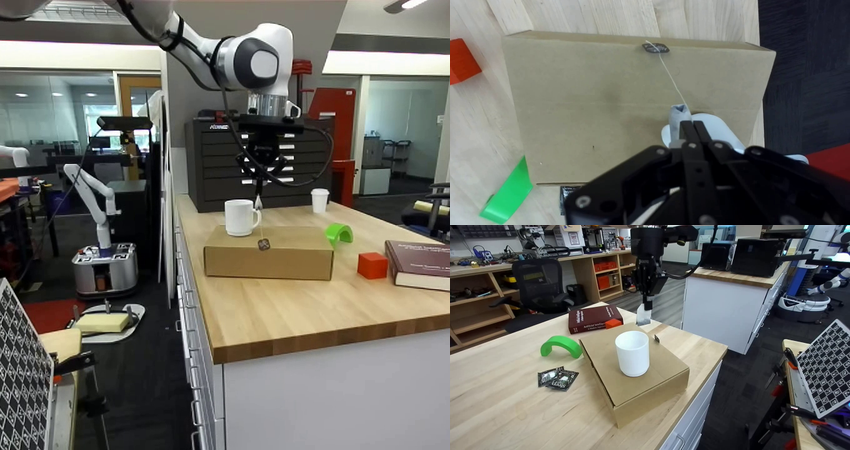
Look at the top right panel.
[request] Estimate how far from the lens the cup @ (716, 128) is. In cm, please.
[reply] 26.5
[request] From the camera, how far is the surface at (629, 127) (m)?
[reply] 0.307
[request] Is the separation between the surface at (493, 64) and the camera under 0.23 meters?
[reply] No
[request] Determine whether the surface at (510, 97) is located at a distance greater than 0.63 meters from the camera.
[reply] No
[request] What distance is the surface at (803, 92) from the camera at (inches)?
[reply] 56.8
